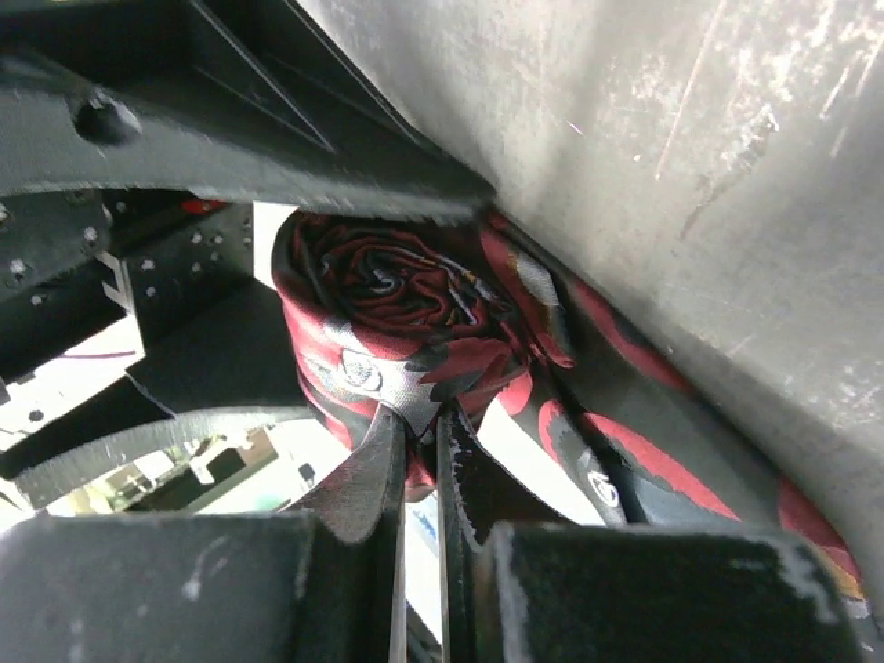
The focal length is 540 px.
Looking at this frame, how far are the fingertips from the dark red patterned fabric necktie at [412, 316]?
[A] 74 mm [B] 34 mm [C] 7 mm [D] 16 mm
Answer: [B] 34 mm
